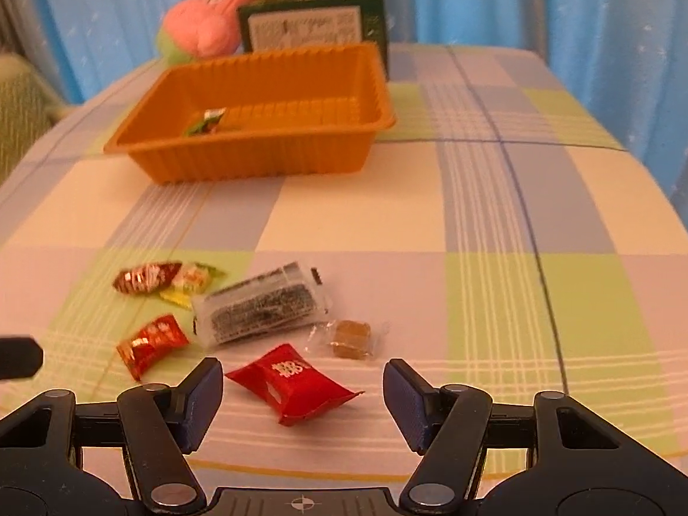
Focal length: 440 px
Ranking the objects by how close they appear to the image's bottom edge, closest first, does the dark red packet at pixel <143, 278> rank above the green-white wrapped snack?

yes

Suppose the robot spins its wrist half a turn around the camera's viewing axis. Would the brown candy at pixel <351, 338> then appear left or right of the dark red packet at pixel <143, 278>?

left

Which way should I slide the picture under the crop box to centre the orange tray at pixel <198, 162>, left or right?

right

Sweeping a ruler's edge top-to-bottom across the picture, which object does it meet first, the brown candy at pixel <351, 338> or the green-white wrapped snack?

the green-white wrapped snack

Suppose the picture is shown in a mirror. Does the red-gold candy at pixel <153, 343> then appear on the right?

yes

